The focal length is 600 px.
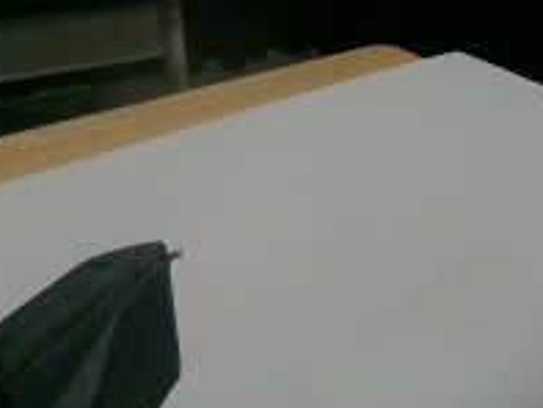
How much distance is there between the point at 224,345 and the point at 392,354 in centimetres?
7.6

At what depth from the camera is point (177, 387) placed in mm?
256

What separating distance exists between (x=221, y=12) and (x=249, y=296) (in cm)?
213.7

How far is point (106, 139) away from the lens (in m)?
0.472

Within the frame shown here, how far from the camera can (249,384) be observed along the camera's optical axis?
25.6 cm

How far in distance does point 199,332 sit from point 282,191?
0.129 metres

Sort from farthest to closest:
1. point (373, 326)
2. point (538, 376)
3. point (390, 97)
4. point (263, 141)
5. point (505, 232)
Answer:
point (390, 97) > point (263, 141) > point (505, 232) > point (373, 326) > point (538, 376)

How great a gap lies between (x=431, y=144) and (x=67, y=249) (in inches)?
10.11

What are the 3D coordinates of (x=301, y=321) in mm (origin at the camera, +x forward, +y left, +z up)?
(287, -15, -56)

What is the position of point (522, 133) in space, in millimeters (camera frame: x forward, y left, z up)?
(462, -203, 58)

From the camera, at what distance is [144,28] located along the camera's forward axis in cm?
180.7

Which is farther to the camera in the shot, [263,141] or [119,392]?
[263,141]

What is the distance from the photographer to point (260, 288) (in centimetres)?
30.8

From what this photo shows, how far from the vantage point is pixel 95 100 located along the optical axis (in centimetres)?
213.4

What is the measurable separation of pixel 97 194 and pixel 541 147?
318 mm

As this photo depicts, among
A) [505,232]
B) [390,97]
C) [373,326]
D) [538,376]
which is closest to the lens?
[538,376]

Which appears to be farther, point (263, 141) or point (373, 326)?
point (263, 141)

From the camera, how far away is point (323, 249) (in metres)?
0.334

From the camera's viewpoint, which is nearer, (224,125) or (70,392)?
(70,392)

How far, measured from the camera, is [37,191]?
382 millimetres

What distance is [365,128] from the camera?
0.462 meters

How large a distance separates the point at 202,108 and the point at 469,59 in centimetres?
28.2

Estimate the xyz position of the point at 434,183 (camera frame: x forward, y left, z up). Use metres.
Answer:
(0.394, -0.110, 0.014)
